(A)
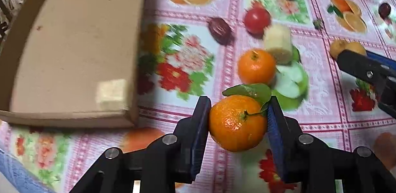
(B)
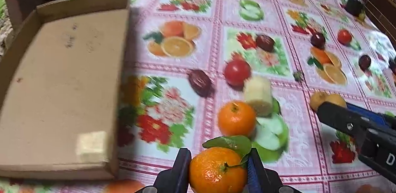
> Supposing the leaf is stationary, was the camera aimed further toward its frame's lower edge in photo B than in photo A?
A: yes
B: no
B
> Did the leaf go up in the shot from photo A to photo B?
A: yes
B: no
B
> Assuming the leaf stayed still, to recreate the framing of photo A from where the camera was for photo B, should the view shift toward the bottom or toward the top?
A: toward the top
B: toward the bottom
B
